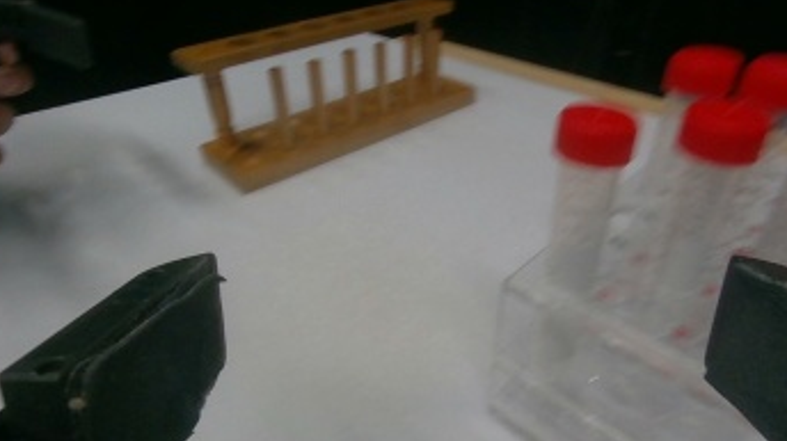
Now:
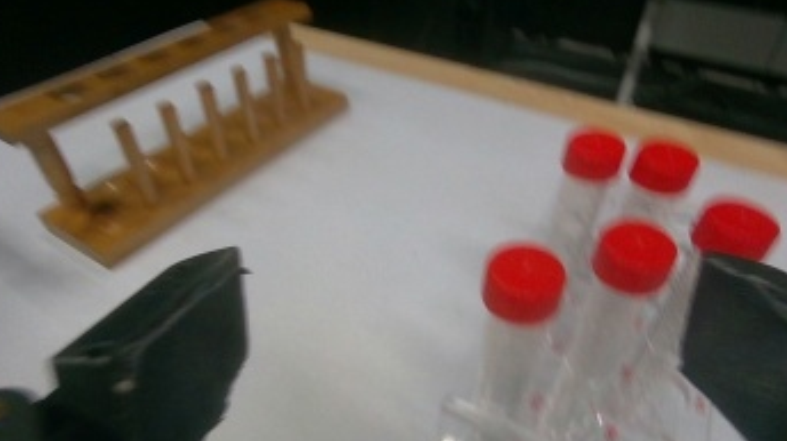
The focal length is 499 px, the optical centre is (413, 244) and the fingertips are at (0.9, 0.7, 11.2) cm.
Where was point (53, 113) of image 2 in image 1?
[227, 56]
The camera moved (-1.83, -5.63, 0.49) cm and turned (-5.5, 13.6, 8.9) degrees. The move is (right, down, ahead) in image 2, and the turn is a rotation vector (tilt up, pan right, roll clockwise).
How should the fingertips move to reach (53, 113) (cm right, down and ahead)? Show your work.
Match in image 1: (227, 56)
Lens distortion: small
With the camera's turn undone = (227, 56) rotated by (5.5, -13.6, -8.9) degrees = (26, 15)
Disparity in y = 15 - 113 = -98 px
Pixels from centre = 15 - 244 = -229 px
Depth = (focal length * move down - pixels from centre * move ahead) / disparity = (499 * (-5.63) - (-229) * 0.49) / (-98) = (-2809.37 - (-112.21)) / (-98) = -2697.16 / (-98) = 27.5 cm
Right of the camera: about -20.0 cm
Down from the camera: about -7.3 cm
Offset = (right, down, depth) - fingertips = (-20.0, -7.3, 27.5) - (0.9, 0.7, 11.2) = (-20.9, -8.0, 16.3) cm
Between the fingers? no
